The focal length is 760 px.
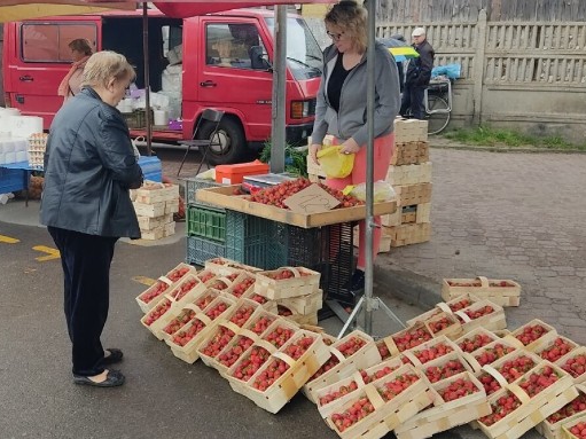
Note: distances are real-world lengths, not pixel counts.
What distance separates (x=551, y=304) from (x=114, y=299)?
3183 mm

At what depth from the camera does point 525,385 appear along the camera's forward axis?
390 centimetres

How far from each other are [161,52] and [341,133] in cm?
815

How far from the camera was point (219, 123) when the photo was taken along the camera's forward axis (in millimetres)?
11346

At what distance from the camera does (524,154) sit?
1287 centimetres

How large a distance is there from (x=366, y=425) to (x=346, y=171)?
2239 millimetres

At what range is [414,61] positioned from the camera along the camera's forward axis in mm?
13281

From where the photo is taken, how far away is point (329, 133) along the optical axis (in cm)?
569

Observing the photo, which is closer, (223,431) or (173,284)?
(223,431)

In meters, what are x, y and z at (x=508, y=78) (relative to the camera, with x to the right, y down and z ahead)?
(3.72, -2.44, 13.65)

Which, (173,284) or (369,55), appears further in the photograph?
(173,284)

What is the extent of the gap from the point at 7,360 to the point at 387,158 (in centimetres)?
295

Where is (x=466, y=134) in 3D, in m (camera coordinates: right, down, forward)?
(3.06, -1.51, 13.95)

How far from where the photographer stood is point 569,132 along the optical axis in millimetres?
13358

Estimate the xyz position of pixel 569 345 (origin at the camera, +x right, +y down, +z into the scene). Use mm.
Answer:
(1525, 700, 4399)

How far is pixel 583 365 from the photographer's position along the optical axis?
4.16 m

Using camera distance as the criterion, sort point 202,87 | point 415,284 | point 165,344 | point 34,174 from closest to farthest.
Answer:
1. point 165,344
2. point 415,284
3. point 34,174
4. point 202,87

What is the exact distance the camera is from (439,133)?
47.2ft

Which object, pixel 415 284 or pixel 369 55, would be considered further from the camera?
pixel 415 284

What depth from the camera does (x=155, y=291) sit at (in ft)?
17.3

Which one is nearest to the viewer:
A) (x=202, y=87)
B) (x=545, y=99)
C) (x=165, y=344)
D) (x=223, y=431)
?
(x=223, y=431)

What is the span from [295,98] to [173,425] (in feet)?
24.6

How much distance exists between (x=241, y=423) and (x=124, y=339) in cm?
135
